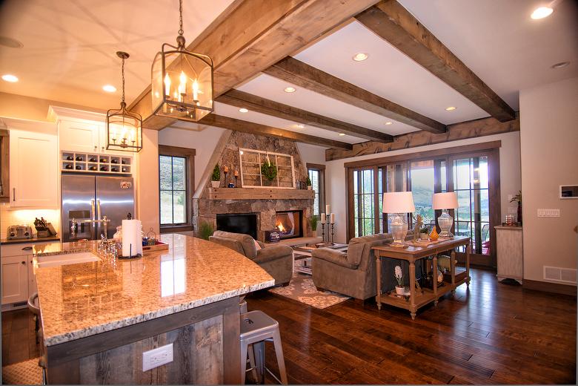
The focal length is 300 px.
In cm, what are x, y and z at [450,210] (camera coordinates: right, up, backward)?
(337, -36, -627)

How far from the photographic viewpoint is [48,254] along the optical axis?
250cm

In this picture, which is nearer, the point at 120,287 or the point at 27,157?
the point at 120,287

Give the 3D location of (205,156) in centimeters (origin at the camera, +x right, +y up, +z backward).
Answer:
(-173, 74, -620)

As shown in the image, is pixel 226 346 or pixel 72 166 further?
pixel 72 166

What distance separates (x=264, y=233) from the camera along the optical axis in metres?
6.89

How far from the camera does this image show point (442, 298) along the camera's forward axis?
4.00 m

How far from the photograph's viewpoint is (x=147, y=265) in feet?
6.49

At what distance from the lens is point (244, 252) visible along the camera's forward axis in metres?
4.04

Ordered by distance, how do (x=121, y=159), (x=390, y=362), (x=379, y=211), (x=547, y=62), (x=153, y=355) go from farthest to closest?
(x=379, y=211)
(x=121, y=159)
(x=547, y=62)
(x=390, y=362)
(x=153, y=355)

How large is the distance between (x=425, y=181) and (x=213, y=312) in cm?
644

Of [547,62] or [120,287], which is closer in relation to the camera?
[120,287]

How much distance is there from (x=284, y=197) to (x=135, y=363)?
5921 millimetres

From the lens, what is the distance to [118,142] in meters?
4.46

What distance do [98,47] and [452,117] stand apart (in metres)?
5.75

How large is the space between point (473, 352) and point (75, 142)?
5.21 metres

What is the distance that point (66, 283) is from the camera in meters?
1.57

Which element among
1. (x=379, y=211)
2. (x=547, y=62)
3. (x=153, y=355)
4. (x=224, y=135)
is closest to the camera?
(x=153, y=355)

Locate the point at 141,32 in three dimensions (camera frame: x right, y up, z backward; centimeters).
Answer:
(-135, 147, -274)

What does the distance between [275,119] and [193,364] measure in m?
4.87

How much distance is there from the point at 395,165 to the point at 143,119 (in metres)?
5.55

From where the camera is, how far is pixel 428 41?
2.85m

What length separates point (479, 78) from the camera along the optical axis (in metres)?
3.97
